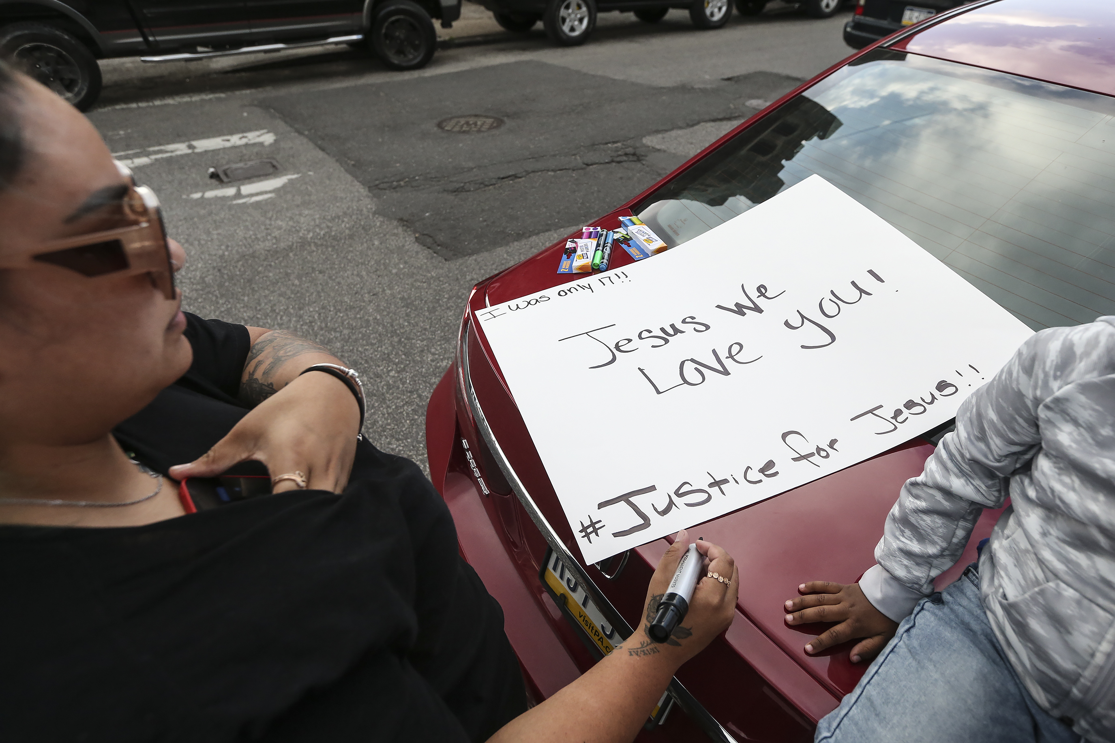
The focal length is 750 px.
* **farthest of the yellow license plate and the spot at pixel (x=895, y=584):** The yellow license plate.
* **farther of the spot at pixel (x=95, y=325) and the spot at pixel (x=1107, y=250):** The spot at pixel (x=1107, y=250).
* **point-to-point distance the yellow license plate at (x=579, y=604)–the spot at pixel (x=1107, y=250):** 92.8 cm.
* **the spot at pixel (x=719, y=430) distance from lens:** 100.2 cm.
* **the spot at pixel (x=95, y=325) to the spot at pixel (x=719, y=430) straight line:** 71.8 cm.
